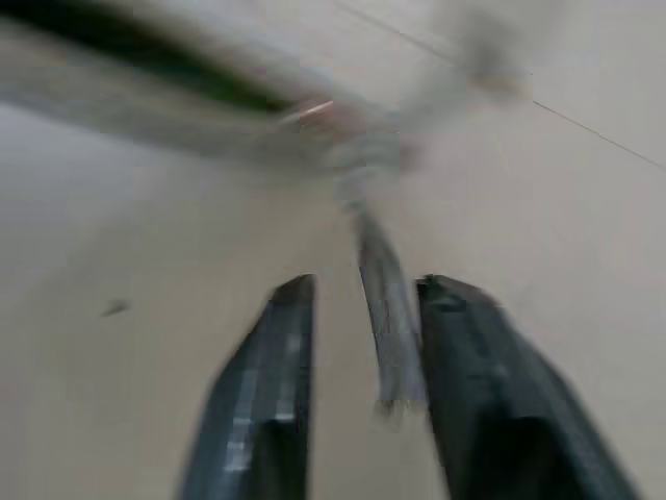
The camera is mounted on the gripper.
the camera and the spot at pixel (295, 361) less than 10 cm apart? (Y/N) Y
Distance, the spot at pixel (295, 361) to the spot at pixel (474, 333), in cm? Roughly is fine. Approx. 3 cm
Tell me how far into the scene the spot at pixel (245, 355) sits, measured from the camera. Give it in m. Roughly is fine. Approx. 0.07 m
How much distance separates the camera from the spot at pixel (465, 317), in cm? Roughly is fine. Approx. 7 cm
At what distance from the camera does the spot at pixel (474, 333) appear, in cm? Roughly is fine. Approx. 7 cm
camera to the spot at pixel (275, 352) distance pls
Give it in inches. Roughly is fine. Approx. 3 in
